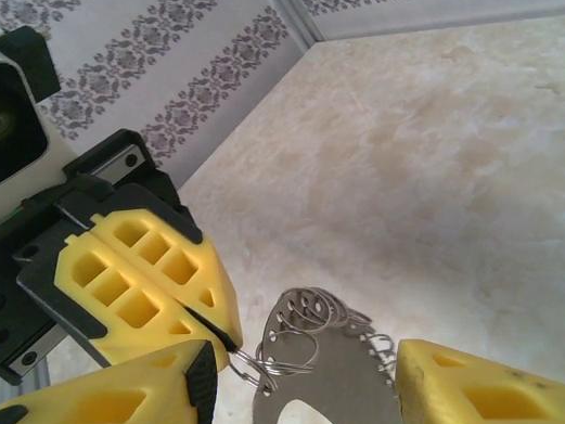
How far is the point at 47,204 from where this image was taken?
161 mm

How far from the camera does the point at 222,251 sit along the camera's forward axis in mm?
547

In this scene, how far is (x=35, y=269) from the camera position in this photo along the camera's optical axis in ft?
0.47

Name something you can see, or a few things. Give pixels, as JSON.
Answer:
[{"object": "keyring", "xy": [324, 401]}]

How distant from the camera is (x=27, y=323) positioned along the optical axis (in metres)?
0.17

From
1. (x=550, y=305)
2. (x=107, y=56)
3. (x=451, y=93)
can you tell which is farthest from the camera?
(x=107, y=56)

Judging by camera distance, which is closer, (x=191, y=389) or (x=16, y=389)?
(x=191, y=389)

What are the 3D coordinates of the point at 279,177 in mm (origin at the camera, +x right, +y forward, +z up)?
(-4, 578, 47)

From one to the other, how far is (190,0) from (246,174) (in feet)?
1.12

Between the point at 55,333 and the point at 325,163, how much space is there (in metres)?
0.40

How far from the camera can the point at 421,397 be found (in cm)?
7.6

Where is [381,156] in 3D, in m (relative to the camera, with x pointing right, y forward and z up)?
(0.112, 0.475, 0.063)

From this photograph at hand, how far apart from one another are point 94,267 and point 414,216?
0.30 meters

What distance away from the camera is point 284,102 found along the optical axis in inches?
28.61

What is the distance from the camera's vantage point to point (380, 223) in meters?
0.41

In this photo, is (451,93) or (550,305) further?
(451,93)

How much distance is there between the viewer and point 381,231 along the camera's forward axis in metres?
0.40

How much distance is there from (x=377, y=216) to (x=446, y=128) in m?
0.12
